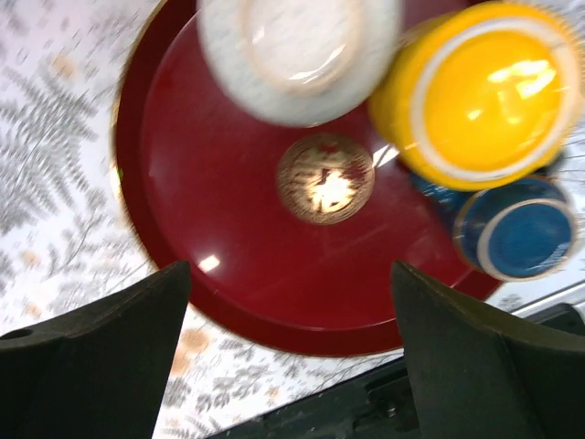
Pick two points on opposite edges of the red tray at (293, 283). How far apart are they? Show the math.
Real span ≈ 29.1 cm
Edges: (143, 35), (386, 349)
Apparent span = sqrt((386 - 143)^2 + (349 - 35)^2) = 397 px
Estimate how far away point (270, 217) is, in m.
0.284
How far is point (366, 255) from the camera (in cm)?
29.0
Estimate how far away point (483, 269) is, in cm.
19.8
